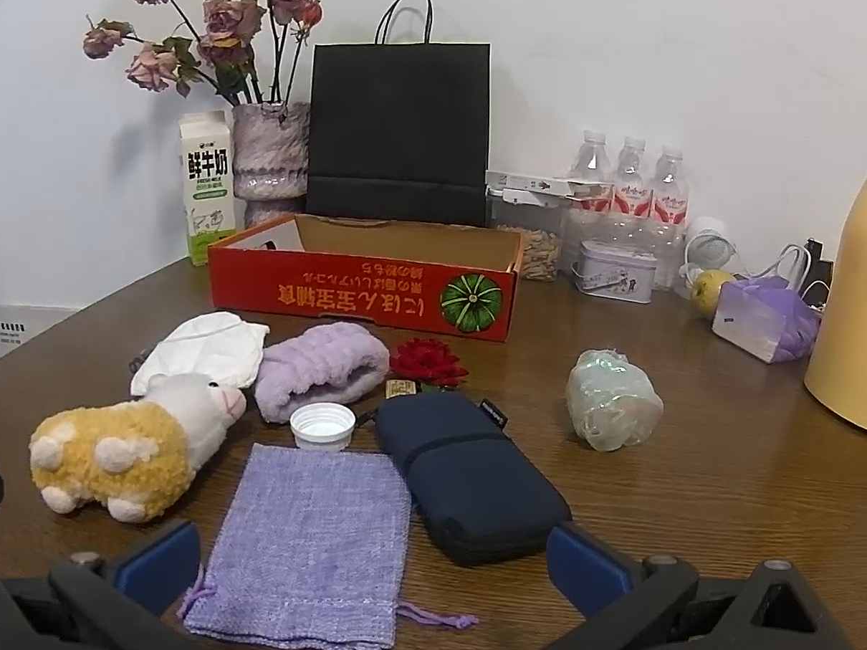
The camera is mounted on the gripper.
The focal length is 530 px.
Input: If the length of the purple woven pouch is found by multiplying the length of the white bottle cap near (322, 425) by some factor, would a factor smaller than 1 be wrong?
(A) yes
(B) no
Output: A
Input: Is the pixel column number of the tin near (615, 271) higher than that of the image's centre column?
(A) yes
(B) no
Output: A
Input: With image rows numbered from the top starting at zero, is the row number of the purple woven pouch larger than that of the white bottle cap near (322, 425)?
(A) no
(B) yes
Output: B
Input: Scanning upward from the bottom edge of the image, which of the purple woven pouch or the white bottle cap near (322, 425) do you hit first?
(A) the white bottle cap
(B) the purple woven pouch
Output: B
